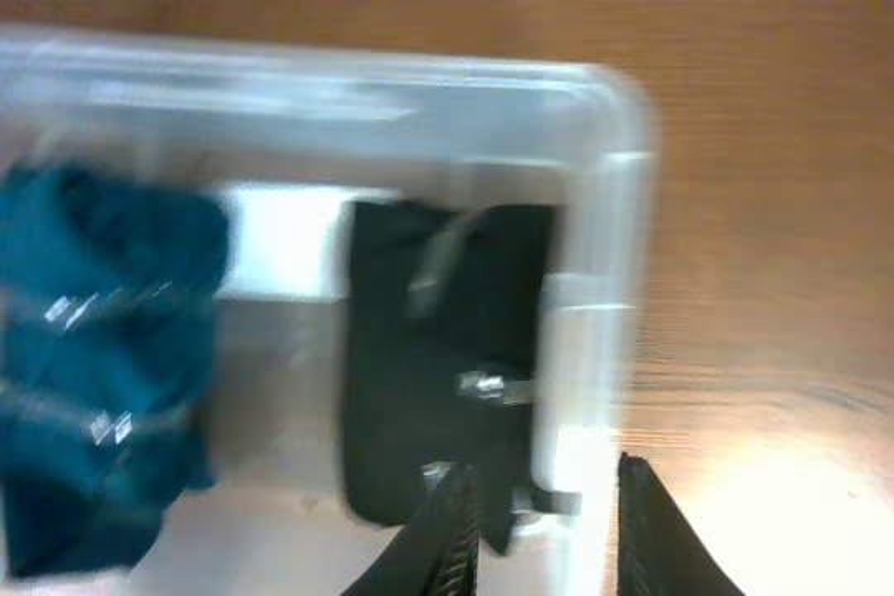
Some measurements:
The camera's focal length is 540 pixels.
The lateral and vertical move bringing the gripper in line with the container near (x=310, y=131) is 13.9 centimeters left and 2.5 centimeters up.
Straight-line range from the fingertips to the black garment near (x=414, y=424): 20.0 centimeters.
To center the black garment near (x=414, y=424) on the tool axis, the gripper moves 5.9 centimeters left and 10.9 centimeters down.
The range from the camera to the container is 34.1 centimeters.
